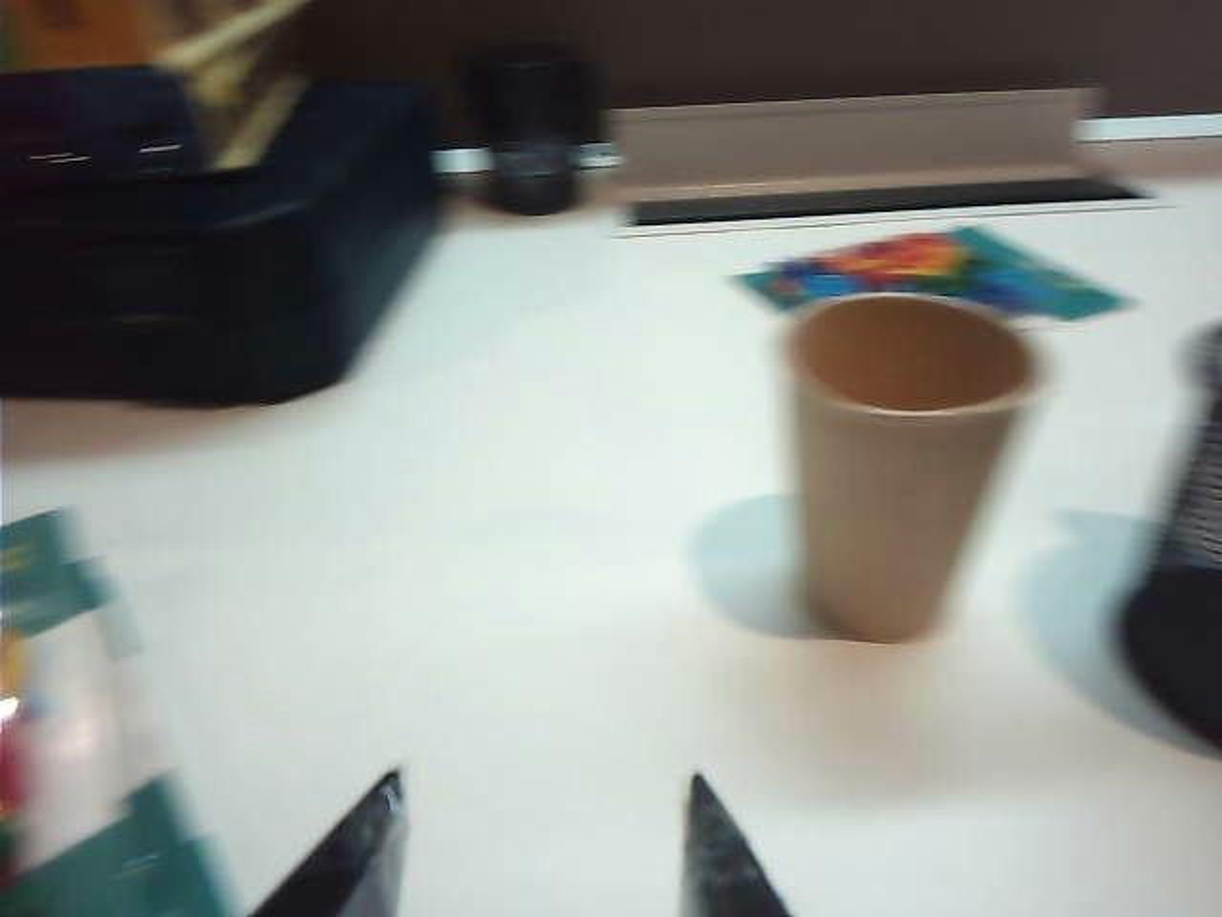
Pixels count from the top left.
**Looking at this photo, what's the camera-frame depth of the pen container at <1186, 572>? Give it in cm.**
24.4cm.

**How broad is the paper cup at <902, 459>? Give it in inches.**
2.2in.

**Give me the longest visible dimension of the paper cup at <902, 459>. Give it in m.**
0.105m.

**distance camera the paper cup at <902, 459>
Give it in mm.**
230mm.

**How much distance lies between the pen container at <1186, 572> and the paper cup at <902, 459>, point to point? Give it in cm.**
9.1cm.

